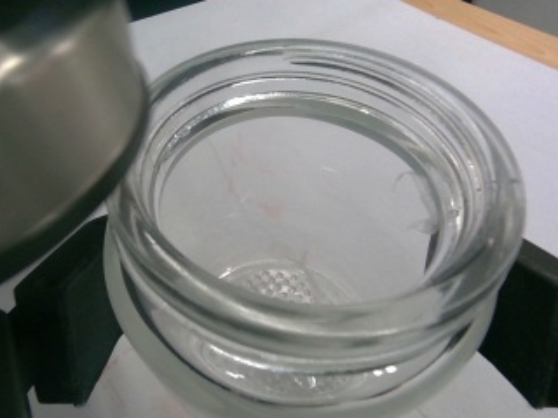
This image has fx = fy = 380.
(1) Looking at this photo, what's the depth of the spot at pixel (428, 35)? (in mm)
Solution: About 391mm
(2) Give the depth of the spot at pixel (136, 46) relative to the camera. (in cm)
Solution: About 38.4cm
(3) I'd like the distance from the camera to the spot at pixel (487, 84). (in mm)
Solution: About 335mm
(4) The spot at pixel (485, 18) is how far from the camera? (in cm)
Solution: About 44.6cm
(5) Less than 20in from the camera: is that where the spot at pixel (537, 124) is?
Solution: Yes
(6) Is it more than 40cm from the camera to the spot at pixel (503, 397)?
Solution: No
